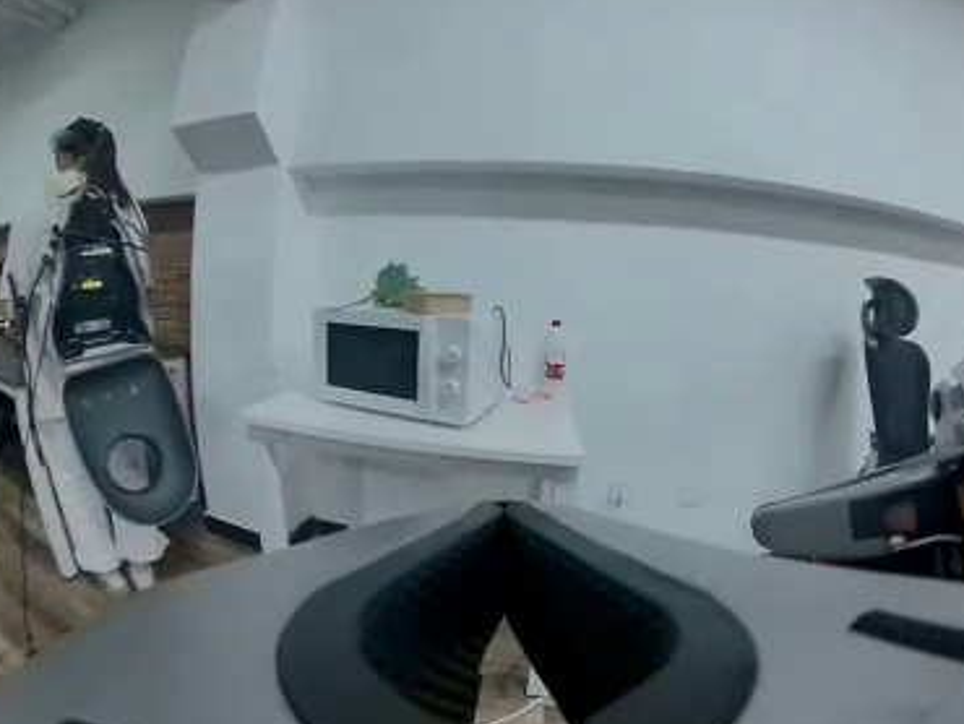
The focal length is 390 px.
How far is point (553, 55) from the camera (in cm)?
112.5
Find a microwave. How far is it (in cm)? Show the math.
Pixel: (436, 368)
Endpoints: (406, 414), (408, 312)
Apparent size = sqrt((408 - 406)^2 + (414 - 312)^2) = 102 px
Actual size ≈ 23.6 cm
Distance from the camera = focal length * actual size / apparent size = 390 * 23.6 / 102 = 90.2 cm
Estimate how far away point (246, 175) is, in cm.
125.7
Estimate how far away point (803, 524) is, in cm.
15.1
